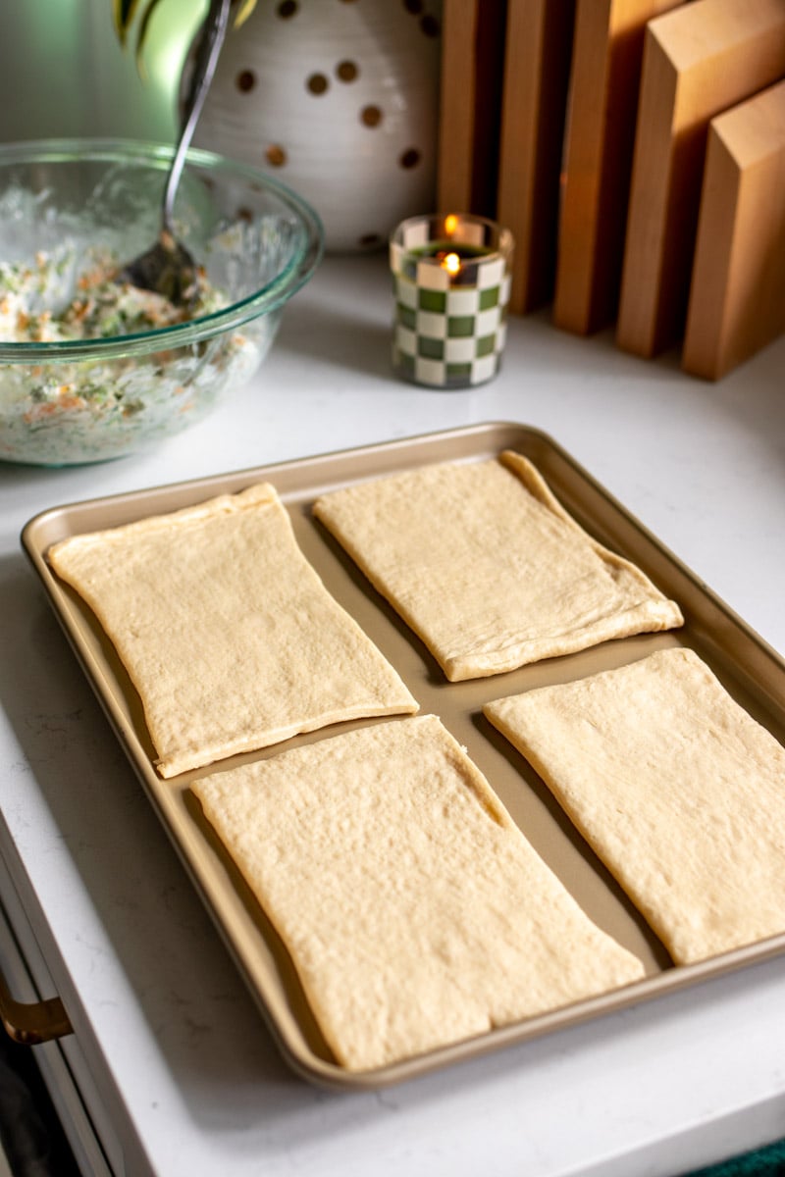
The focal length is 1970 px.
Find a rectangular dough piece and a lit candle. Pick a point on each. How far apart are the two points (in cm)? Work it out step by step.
Rectangular dough piece: pixel (403, 893), depth ≈ 81.2 cm
Lit candle: pixel (449, 298), depth ≈ 112.5 cm
Gap in the image plane ≈ 29.3 cm
Depth gap = 112.5 − 81.2 = 31.3 cm
Distance = √(gap in the image plane² + depth gap²) = √(29.3² + 31.3²) = 42.9 cm
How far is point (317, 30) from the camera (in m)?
1.207
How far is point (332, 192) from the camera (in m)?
1.260
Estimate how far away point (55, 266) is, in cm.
119.8
